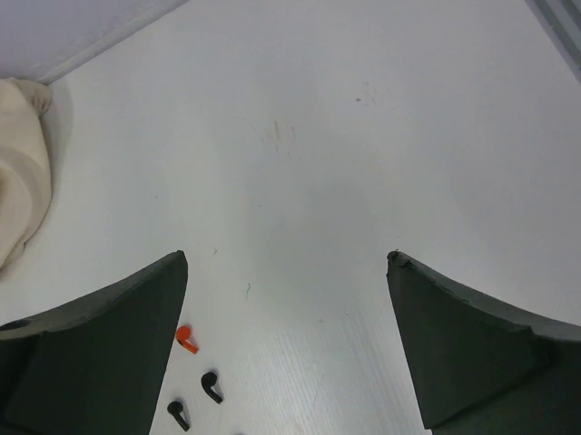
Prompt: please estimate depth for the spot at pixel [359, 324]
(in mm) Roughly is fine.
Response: 337

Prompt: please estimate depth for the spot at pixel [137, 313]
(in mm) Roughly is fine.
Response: 102

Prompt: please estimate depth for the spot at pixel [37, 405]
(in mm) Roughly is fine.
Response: 64

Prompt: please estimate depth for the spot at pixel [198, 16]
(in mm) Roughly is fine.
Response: 458

